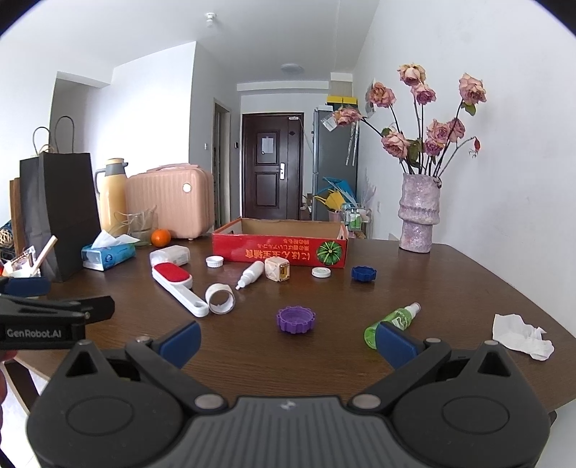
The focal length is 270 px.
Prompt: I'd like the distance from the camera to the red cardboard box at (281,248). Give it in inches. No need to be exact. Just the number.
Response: 25

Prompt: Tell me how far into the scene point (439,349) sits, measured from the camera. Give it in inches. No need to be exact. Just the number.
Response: 3

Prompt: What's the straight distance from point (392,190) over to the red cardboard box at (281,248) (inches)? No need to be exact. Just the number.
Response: 54

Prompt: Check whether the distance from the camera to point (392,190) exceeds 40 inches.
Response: Yes.

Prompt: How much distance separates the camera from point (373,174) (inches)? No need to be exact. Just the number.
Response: 89

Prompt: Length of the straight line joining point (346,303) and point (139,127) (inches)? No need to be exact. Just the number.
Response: 135

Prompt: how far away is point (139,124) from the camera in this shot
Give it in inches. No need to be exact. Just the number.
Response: 105

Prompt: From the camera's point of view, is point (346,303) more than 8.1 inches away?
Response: Yes.

